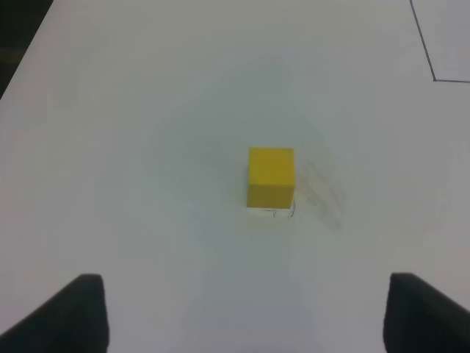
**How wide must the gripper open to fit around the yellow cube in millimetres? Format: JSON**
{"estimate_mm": 38}

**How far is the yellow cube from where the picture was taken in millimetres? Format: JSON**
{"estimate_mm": 372}

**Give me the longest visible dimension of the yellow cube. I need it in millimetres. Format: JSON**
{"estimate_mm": 53}

